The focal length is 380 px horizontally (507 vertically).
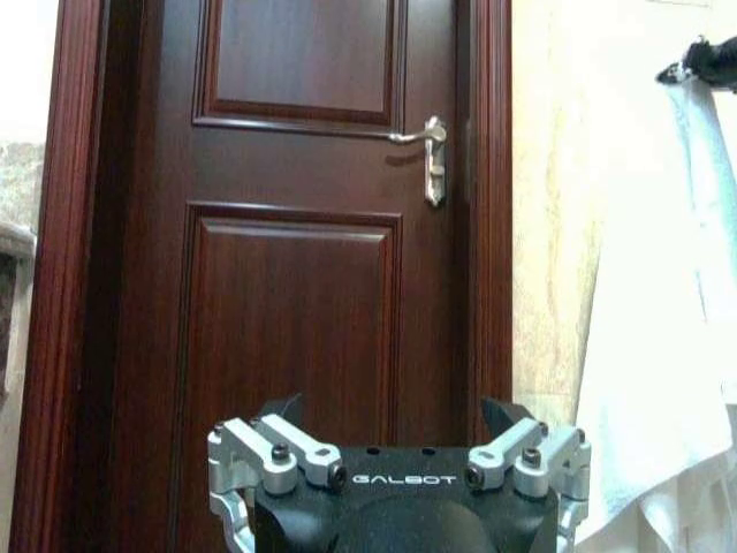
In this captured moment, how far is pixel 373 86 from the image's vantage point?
0.820 meters

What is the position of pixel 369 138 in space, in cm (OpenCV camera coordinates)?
(-1.8, -23.1, 80.8)

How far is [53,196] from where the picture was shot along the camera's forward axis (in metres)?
0.650

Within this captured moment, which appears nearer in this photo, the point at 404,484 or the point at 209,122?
the point at 404,484

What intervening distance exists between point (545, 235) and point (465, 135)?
0.213 metres

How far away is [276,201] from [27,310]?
445 mm

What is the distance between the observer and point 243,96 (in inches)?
31.38

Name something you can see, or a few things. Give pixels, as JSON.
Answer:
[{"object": "white towel", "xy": [674, 333]}]

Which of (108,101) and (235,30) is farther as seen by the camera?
(235,30)

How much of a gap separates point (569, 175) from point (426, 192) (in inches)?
10.76

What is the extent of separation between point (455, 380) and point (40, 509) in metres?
0.727

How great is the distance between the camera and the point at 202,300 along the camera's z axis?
2.483ft

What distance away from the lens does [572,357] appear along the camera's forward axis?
0.691 m

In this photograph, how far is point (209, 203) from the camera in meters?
0.772

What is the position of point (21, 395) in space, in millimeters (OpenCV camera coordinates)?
(-601, 143, 632)

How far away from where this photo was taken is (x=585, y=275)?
0.704 m

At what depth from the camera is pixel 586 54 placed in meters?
0.740

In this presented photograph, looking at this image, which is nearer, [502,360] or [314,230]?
[502,360]
